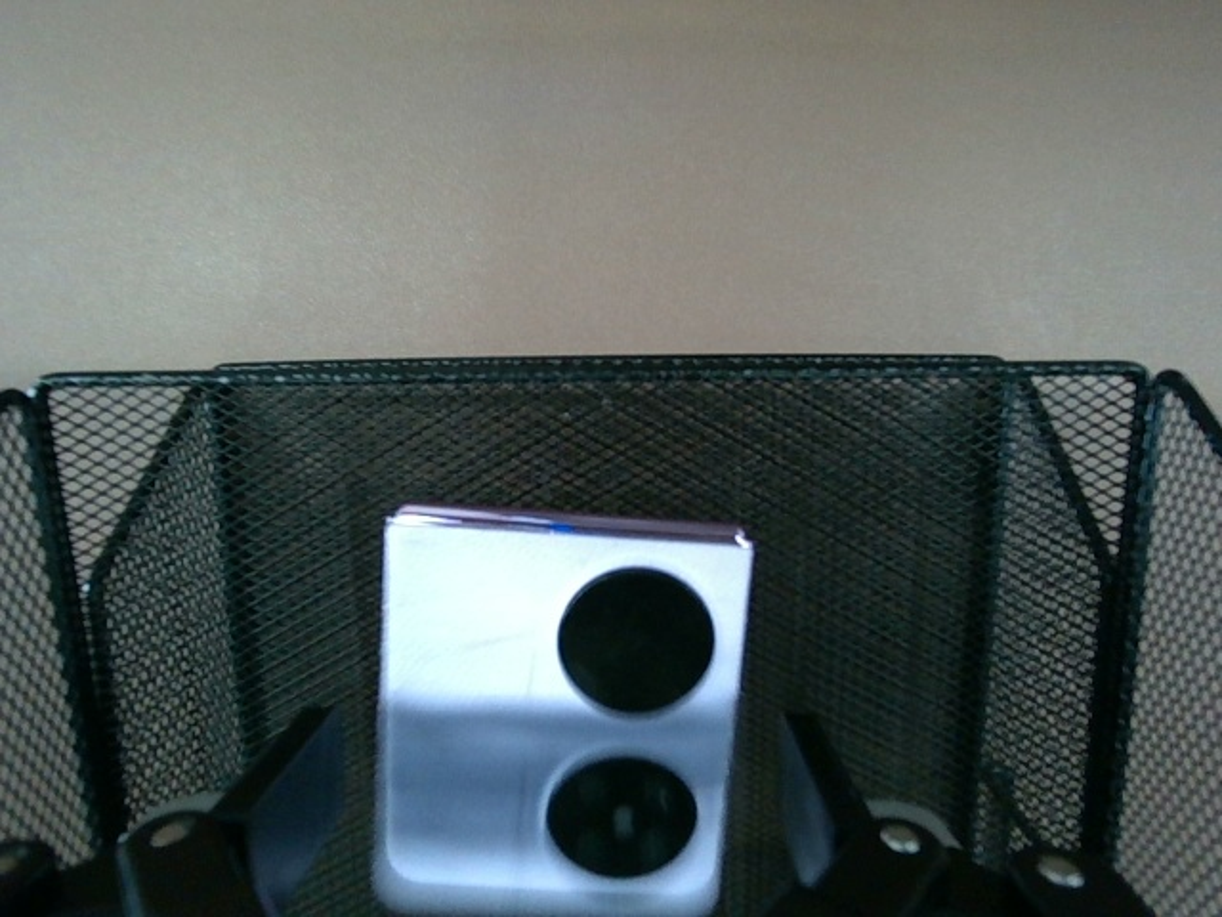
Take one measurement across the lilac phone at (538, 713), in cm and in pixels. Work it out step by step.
True size ≈ 7.3 cm
Endpoints: (378, 709), (735, 719)
Size in the image = sqrt((735 - 378)^2 + (719 - 709)^2) = 357 px
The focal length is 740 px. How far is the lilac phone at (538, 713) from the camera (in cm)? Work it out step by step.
Distance = focal length * true size / size in the image = 740 * 7.3 / 357 = 15.1 cm
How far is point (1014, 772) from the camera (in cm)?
22.3
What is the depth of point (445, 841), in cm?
15.3
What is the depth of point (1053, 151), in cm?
21.6
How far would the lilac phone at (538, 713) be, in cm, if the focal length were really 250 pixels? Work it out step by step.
Distance = focal length * true size / size in the image = 250 * 7.3 / 357 = 5.1 cm
